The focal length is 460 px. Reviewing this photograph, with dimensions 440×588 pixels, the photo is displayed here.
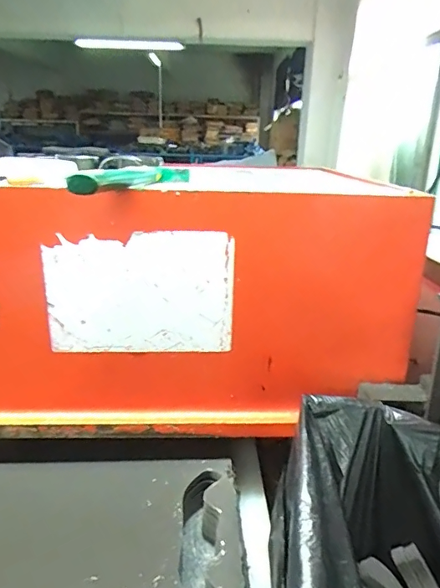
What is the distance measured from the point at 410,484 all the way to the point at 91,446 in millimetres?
435

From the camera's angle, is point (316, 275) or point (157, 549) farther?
point (316, 275)

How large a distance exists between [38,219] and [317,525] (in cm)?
47.6

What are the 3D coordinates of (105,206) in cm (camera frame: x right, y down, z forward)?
(-14.5, -11.1, 58.9)

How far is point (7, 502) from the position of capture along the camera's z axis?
1.992 ft

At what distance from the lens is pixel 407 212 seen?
0.62 metres

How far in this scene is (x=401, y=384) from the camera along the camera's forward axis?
0.69 m

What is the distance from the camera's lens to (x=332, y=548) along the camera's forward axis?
19.75 inches

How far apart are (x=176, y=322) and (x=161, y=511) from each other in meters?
0.25

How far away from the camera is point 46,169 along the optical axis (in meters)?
0.69

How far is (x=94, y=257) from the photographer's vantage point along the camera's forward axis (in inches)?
23.69

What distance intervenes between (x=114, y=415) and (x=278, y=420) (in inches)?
9.34

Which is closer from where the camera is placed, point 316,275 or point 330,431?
point 330,431

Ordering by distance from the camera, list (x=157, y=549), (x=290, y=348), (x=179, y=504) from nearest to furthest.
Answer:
(x=157, y=549) → (x=179, y=504) → (x=290, y=348)

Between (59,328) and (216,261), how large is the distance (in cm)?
23.0

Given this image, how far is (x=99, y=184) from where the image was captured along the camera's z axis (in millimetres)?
471

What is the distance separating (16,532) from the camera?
563mm

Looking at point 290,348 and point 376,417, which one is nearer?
point 376,417

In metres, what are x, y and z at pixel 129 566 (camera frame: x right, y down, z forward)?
(-0.103, 0.309, 0.528)

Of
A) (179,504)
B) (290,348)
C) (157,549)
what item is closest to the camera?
(157,549)

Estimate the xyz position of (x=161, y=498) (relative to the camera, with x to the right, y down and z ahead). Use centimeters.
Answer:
(-7.9, 27.4, 62.2)

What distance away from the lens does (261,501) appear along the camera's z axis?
72.5 cm
